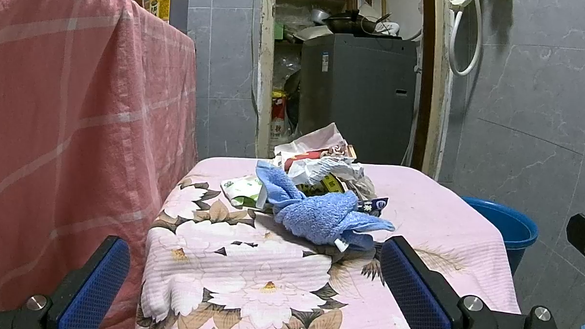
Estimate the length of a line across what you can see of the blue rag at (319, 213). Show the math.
Real size ≈ 4.8 cm
Endpoints: (310, 241), (326, 193)
Size in the image = sqrt((326 - 310)^2 + (241 - 193)^2) = 51 px
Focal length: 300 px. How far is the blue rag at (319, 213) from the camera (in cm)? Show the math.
Distance = focal length * real size / size in the image = 300 * 4.8 / 51 = 28.2 cm
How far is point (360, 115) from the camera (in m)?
1.366
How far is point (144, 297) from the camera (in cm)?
22.8
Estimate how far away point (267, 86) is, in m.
0.946
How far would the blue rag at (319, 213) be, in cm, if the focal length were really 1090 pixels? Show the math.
Distance = focal length * real size / size in the image = 1090 * 4.8 / 51 = 102.6 cm
